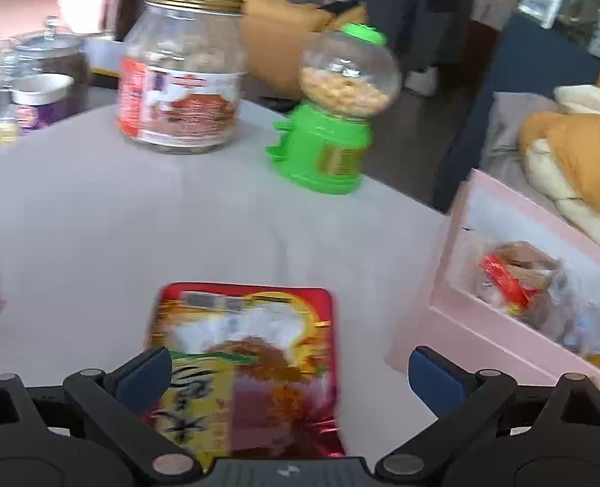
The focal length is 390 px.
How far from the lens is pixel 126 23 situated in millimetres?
2065

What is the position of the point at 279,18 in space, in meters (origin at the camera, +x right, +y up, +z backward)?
(-0.072, 0.870, -1.330)

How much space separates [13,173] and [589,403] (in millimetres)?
369

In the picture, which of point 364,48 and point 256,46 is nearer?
point 364,48

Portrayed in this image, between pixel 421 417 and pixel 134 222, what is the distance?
220mm

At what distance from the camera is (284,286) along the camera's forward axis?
0.807 ft

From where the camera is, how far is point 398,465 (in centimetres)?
5.5

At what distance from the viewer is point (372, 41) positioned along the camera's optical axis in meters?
0.297

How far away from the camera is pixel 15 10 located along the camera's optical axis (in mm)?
1352

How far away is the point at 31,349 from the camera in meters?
0.157

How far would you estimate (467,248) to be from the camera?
30.2 centimetres

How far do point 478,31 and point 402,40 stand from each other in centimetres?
132.9

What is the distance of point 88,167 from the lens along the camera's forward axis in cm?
28.9

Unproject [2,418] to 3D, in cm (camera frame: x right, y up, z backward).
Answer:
(-6.8, -4.0, -6.4)

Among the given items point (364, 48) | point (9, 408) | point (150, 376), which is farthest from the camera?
point (364, 48)

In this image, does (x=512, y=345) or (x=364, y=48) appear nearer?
(x=512, y=345)

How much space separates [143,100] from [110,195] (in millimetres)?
96
